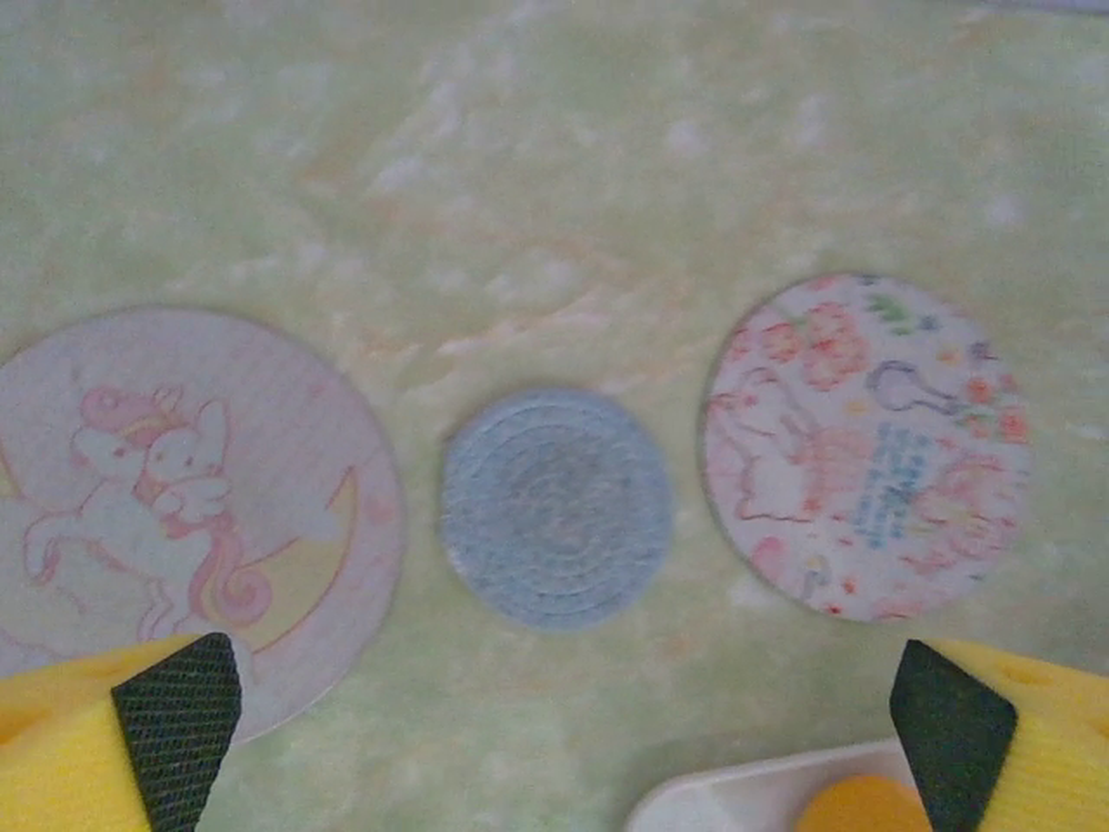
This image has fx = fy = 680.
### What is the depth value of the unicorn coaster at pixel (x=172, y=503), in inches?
10.8

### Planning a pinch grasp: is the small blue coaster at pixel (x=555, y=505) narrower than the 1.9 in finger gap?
nope

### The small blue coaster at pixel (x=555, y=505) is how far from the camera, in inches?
12.0

